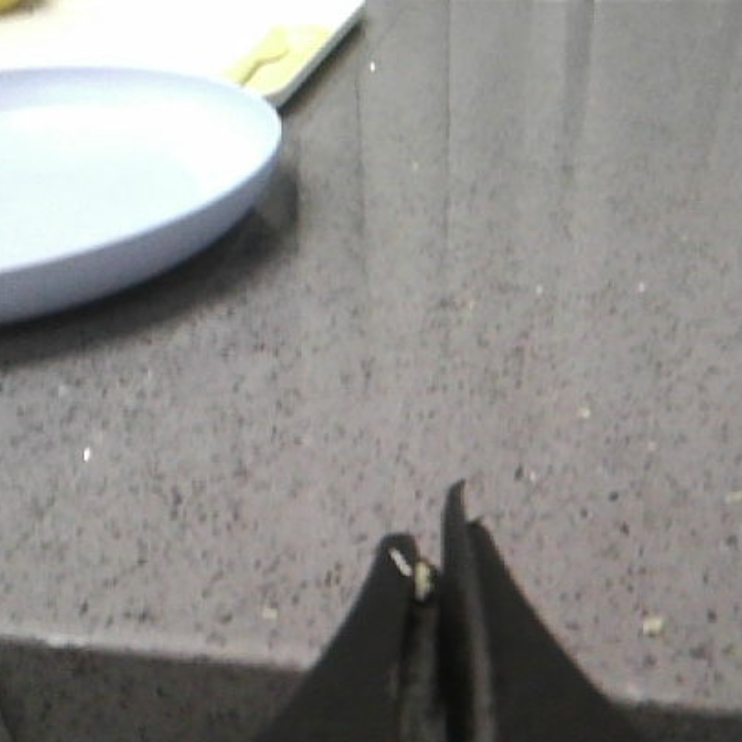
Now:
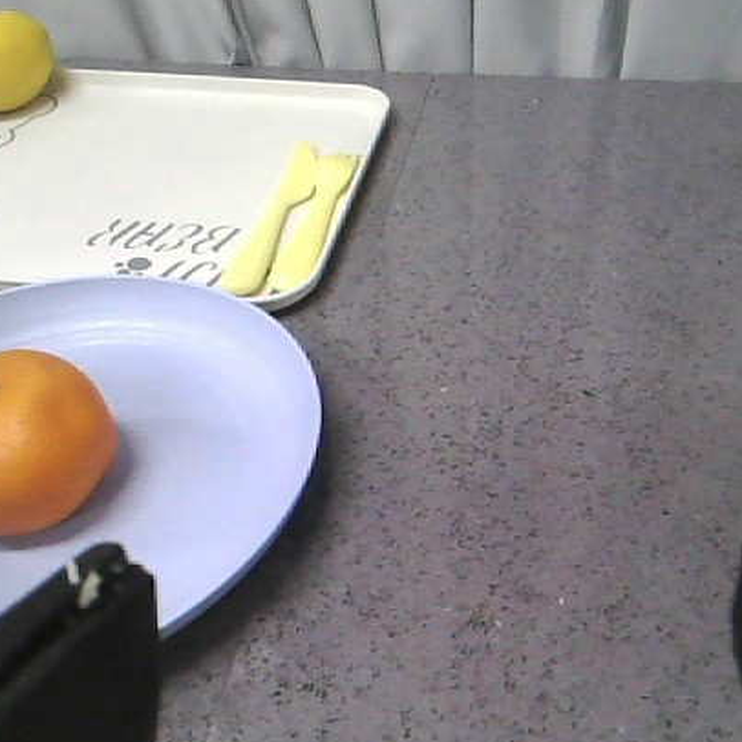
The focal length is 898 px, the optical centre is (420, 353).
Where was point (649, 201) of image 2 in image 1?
[626, 64]
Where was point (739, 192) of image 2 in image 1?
[715, 59]
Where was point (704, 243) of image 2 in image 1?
[682, 87]
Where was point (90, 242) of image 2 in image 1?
hidden
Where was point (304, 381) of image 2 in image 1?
[266, 121]
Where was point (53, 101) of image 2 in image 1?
[30, 12]
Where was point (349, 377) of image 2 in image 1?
[318, 161]
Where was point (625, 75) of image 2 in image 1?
out of view
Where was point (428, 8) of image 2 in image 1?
out of view
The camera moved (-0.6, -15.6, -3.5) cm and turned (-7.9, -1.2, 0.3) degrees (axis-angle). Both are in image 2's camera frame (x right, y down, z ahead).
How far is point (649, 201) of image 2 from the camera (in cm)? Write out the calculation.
Same point in image 1: (626, 64)
Lens distortion: small
With the camera's turn undone = (626, 64) rotated by (7.9, 1.2, -0.3) degrees = (656, -83)
Disparity in y = -83 - 201 = -284 px
Pixels from centre = -83 - 353 = -436 px
Depth = (focal length * move down - pixels from centre * move ahead) / disparity = (898 * (-15.6) - (-436) * (-3.5)) / (-284) = (-14008.8 - 1526) / (-284) = -15534.8 / (-284) = 54.7 cm
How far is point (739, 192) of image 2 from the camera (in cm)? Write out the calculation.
Same point in image 1: (715, 59)
Lens distortion: small
With the camera's turn undone = (715, 59) rotated by (7.9, 1.2, -0.3) degrees = (752, -90)
Disparity in y = -90 - 192 = -282 px
Pixels from centre = -90 - 353 = -443 px
Depth = (focal length * move down - pixels from centre * move ahead) / disparity = (898 * (-15.6) - (-443) * (-3.5)) / (-282) = (-14008.8 - 1550.5) / (-282) = -15559.3 / (-282) = 55.2 cm
